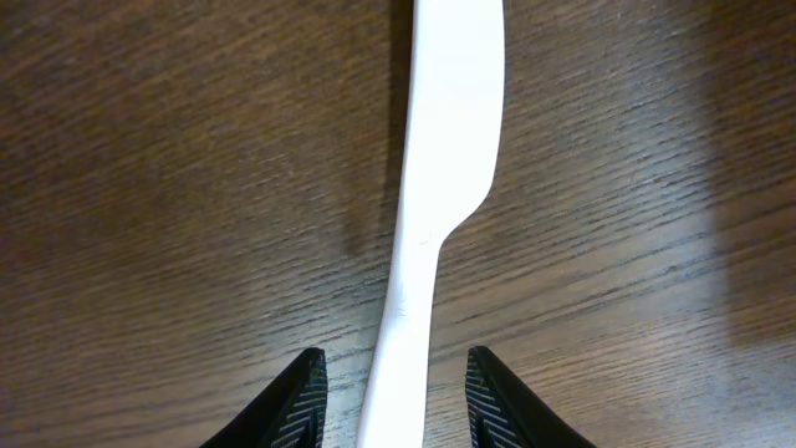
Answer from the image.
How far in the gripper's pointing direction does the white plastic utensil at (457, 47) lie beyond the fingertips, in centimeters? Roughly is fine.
~3 cm
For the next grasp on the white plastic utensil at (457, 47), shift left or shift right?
right
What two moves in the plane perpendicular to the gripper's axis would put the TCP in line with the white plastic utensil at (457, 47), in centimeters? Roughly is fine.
1 cm right and 7 cm up
